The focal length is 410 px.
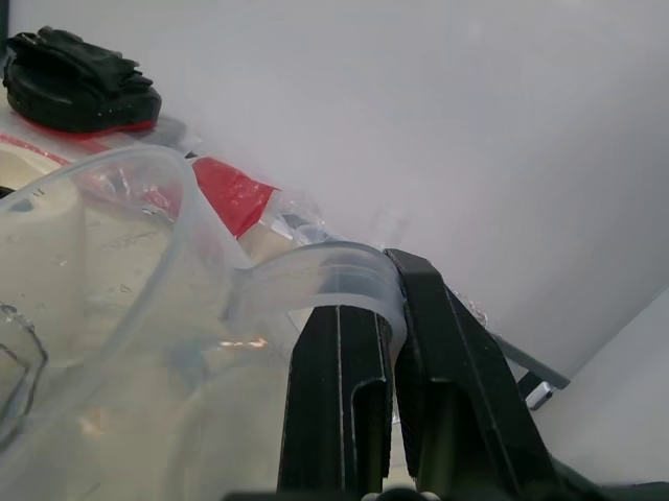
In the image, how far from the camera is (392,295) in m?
0.072

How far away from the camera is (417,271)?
3.08 inches

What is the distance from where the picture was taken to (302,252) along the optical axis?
83 mm

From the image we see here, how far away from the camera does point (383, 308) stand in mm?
70

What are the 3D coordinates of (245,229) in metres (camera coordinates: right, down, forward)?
(-0.105, -0.026, 0.508)

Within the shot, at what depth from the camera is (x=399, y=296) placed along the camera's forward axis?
0.240ft

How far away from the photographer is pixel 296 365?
0.202ft

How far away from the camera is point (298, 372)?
6.1 centimetres

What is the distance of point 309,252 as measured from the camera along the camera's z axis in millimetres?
82

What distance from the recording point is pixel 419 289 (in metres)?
0.074
